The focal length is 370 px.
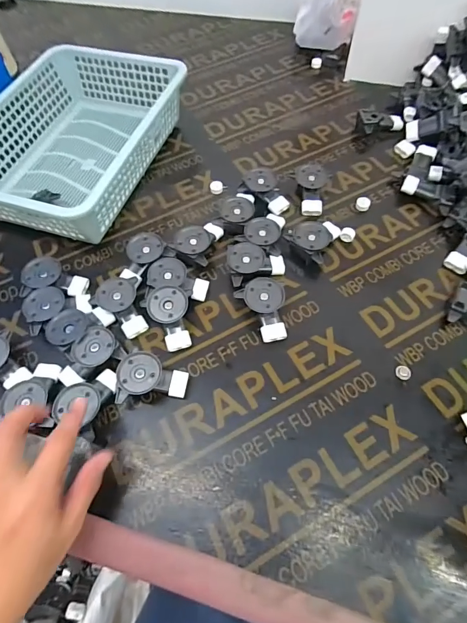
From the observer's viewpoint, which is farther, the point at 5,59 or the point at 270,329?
the point at 5,59

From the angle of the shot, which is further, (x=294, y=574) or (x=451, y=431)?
(x=451, y=431)

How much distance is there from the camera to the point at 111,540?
30.4 centimetres

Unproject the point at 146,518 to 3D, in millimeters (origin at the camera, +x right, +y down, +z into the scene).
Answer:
(-76, 180, 321)

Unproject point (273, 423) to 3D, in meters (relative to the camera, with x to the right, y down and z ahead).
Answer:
(0.039, 0.108, 0.357)

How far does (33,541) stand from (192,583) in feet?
0.40

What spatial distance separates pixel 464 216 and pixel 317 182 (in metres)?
0.18

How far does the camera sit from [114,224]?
0.49 metres

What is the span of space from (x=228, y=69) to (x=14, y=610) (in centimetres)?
76.4

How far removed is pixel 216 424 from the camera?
14.08 inches

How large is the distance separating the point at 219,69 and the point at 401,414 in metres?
0.64

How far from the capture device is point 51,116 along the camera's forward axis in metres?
0.57

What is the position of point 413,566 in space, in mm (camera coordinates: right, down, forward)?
(145, 205, 297)

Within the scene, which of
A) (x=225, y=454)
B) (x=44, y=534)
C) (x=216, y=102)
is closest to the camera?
(x=44, y=534)

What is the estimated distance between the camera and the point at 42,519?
10.29 inches

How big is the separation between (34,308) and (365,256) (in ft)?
1.26

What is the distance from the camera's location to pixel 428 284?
16.75 inches

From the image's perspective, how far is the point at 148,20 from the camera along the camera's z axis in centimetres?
76.1

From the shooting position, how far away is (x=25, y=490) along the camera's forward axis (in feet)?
0.84

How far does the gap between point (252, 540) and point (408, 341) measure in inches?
9.77

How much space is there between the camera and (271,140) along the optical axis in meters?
0.56

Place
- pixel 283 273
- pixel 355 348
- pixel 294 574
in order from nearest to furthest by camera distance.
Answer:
pixel 294 574
pixel 355 348
pixel 283 273

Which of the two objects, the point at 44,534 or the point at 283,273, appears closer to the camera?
the point at 44,534
